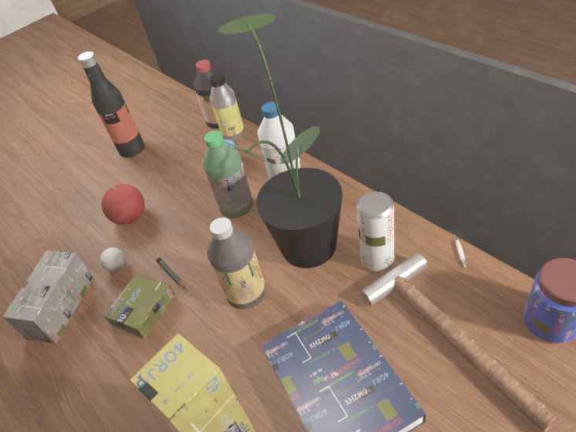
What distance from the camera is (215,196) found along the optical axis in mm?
907

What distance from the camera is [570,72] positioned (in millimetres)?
2104

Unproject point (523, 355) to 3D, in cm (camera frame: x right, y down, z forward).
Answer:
(31.4, 18.7, 67.8)

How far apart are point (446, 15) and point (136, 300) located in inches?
92.05

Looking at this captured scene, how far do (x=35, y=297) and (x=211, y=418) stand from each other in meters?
0.398

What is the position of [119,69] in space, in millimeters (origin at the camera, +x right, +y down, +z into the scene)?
(-461, -403, 1392)

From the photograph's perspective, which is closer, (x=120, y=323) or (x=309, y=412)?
(x=309, y=412)

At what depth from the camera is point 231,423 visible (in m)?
0.599

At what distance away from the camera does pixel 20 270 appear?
933mm

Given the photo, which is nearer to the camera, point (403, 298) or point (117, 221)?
point (403, 298)

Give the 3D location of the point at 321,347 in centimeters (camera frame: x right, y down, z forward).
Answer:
(4.7, 18.2, 70.2)

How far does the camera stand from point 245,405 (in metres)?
0.691

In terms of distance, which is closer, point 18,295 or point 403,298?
point 403,298

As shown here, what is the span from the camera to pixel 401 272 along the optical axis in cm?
76.7

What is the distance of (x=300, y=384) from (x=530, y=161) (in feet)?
2.180

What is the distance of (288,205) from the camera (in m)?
0.768

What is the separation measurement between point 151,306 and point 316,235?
0.285m

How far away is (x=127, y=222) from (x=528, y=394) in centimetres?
70.4

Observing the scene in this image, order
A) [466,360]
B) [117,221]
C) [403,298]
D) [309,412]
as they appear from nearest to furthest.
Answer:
[309,412] < [466,360] < [403,298] < [117,221]

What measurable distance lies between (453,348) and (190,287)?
16.63 inches

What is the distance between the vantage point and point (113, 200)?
92.0cm

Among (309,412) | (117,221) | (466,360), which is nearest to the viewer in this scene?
(309,412)

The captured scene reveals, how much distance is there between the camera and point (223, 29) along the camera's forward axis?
61.9 cm
